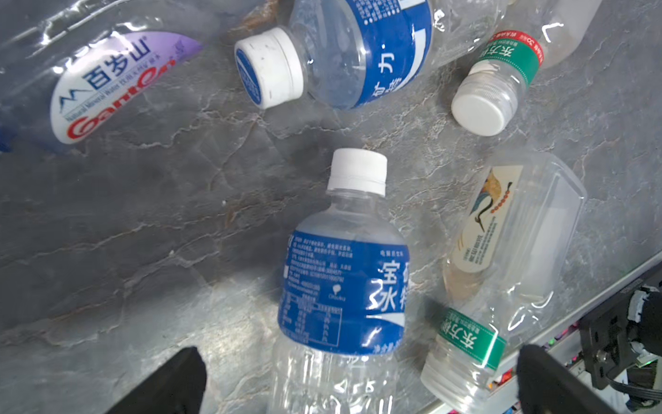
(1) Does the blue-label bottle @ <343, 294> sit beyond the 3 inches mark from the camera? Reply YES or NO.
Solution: YES
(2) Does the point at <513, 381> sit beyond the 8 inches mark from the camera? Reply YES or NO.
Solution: YES
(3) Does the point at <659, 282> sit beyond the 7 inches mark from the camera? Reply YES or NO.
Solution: YES
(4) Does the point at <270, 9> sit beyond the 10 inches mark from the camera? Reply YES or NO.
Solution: NO
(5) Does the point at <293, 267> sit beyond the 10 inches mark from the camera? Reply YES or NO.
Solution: NO
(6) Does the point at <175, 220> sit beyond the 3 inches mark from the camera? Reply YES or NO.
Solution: YES
